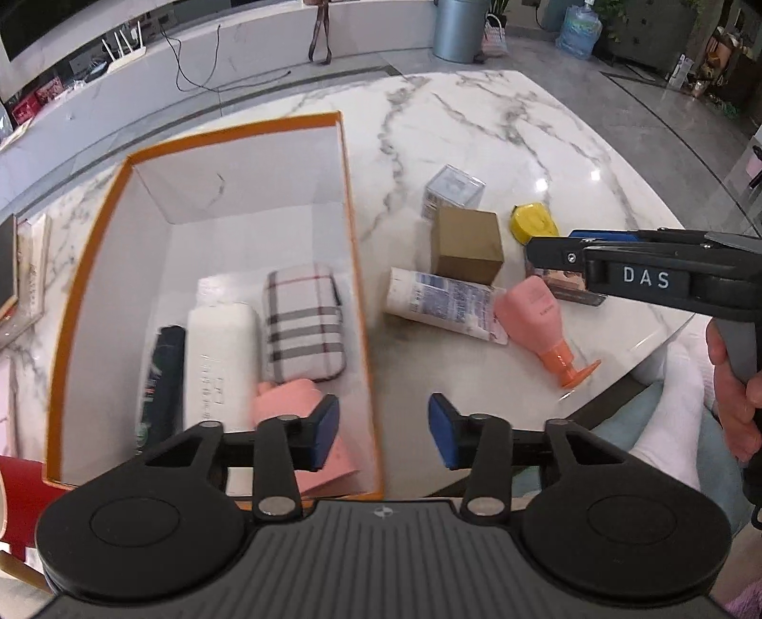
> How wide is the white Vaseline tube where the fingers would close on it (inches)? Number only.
1.7
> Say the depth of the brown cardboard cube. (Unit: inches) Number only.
11.3
